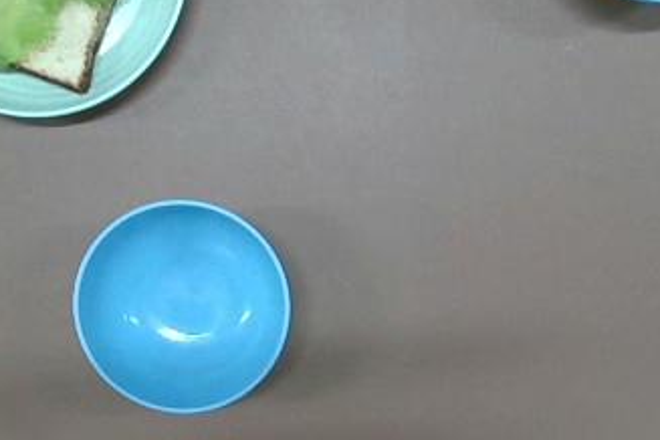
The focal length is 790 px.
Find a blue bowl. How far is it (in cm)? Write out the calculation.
Pixel: (178, 289)
Opposite edges: (73, 306), (289, 306)
Size in pixels = 289 - 73 = 216 px
Real size ≈ 13.4 cm
Depth = focal length · real size / size in pixels = 790 · 13.4 / 216 = 49.0 cm
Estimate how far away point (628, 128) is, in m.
0.525
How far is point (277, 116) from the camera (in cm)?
52.0
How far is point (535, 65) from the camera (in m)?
0.517
